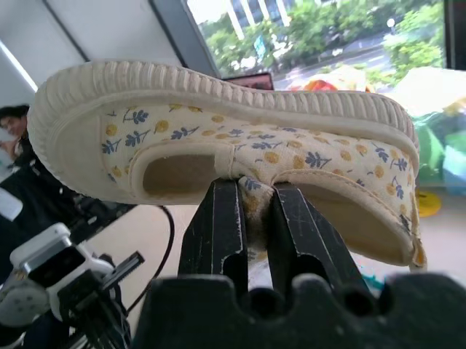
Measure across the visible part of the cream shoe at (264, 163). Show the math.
Physical size ≈ 18.7 cm
Edge pixels: (29, 131), (414, 184)
Size in pixels = √((414 − 29)² + (184 − 131)²) = 389 px
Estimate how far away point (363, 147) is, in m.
0.115
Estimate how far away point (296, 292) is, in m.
0.056
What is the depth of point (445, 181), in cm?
36.3
